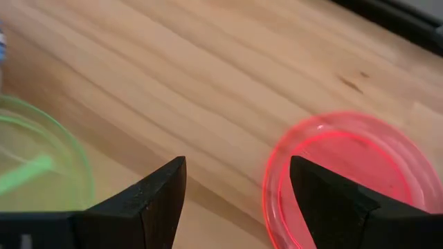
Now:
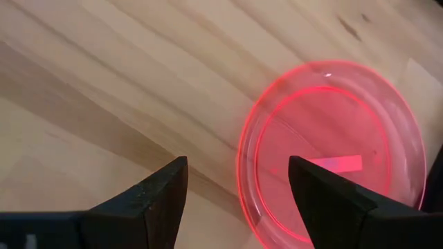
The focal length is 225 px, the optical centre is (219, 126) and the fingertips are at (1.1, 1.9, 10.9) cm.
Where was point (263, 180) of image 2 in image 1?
[287, 213]
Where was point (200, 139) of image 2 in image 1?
[233, 179]
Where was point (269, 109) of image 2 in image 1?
[287, 153]
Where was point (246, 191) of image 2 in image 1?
[271, 221]
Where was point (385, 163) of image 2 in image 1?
[402, 195]
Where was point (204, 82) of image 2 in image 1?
[232, 135]
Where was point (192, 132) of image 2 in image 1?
[227, 174]
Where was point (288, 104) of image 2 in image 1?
[303, 148]
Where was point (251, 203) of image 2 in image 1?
[277, 232]
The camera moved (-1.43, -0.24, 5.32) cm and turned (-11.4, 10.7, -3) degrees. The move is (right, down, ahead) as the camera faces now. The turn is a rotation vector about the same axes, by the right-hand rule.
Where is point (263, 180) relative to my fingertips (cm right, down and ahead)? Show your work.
In image 1: (287, 213)
Lens distortion: small
With the camera's turn undone = (287, 213) rotated by (11.4, -10.7, 3) degrees = (238, 165)
Shift in x = 238 − 263 = -25 px
Pixels from centre = 238 − 219 = 19 px
Depth = (focal length × move right − pixels from centre × move ahead) / shift = (225 × (-1.43) − 19 × 5.32) / (-25) = (-321.75 − 101.08) / (-25) = -422.83 / (-25) = 16.9 cm
Right of the camera = (x − centre x) × depth / focal length = (263 − 219) × 16.9 / 225 = 3.3 cm
Down from the camera = (y − centre y) × depth / focal length = (180 − 126) × 16.9 / 225 = 4.1 cm
Offset = (right, down, depth) − fingertips = (3.3, 4.1, 16.9) − (1.1, 1.9, 10.9) = (2.2, 2.2, 6.0) cm
Between the fingers? no
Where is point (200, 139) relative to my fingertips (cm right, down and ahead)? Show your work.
In image 1: (233, 179)
Lens distortion: small
With the camera's turn undone = (233, 179) rotated by (11.4, -10.7, 3) degrees = (189, 133)
Shift in x = 189 − 200 = -11 px
Pixels from centre = 189 − 219 = -30 px
Depth = (focal length × move right − pixels from centre × move ahead) / shift = (225 × (-1.43) − (-30) × 5.32) / (-11) = (-321.75 − (-159.6)) / (-11) = -162.15 / (-11) = 14.7 cm
Right of the camera = (x − centre x) × depth / focal length = (200 − 219) × 14.7 / 225 = -1.2 cm
Down from the camera = (y − centre y) × depth / focal length = (139 − 126) × 14.7 / 225 = 0.8 cm
Offset = (right, down, depth) − fingertips = (-1.2, 0.8, 14.7) − (1.1, 1.9, 10.9) = (-2.3, -1.1, 3.8) cm
Between the fingers? no
